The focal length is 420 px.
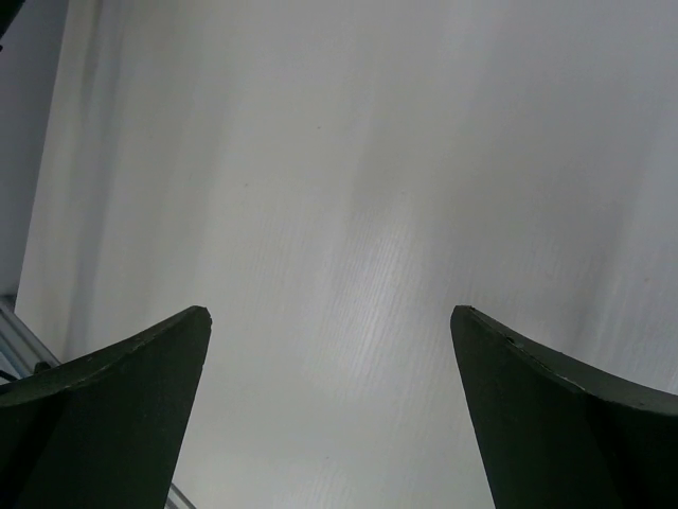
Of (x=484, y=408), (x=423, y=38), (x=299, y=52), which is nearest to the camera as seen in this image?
(x=484, y=408)

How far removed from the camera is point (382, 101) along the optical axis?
0.267 m

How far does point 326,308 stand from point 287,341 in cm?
4.4

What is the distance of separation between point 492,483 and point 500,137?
0.573 ft

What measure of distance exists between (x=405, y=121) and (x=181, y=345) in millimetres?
195

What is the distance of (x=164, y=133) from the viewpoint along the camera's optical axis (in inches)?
16.14

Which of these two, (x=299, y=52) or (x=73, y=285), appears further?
(x=73, y=285)

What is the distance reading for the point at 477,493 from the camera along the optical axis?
0.221 m

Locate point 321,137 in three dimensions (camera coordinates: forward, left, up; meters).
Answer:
(0.295, 0.012, 0.086)

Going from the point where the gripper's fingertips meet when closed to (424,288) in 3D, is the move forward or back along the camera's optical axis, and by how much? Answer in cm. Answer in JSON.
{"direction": "forward", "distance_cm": 9.6}

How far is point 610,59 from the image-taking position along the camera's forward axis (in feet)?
0.644

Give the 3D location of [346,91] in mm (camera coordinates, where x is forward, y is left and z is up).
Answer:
(284, -6, 114)

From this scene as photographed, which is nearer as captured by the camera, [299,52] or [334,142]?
[334,142]

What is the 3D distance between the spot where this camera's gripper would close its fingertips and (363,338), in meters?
0.124

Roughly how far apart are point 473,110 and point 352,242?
10.8 cm

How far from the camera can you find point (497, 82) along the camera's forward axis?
226 mm

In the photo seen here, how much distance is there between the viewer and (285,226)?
31.1 centimetres

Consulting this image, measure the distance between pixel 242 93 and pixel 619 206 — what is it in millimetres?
286

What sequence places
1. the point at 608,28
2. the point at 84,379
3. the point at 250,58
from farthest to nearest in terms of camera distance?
the point at 250,58 → the point at 608,28 → the point at 84,379

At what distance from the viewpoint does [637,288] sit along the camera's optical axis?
0.186 meters

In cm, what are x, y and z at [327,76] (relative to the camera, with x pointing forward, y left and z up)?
(29.5, 0.8, 12.9)

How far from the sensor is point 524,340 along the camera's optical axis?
0.109m

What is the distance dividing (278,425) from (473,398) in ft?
0.695

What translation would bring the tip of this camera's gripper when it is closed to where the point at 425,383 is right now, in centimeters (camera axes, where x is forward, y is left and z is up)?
(9.3, -5.4, -5.3)

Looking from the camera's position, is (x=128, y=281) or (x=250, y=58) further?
(x=128, y=281)

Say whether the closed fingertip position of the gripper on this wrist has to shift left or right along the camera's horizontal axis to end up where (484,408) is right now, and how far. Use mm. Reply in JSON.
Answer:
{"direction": "right", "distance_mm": 46}

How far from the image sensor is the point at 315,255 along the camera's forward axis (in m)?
0.293
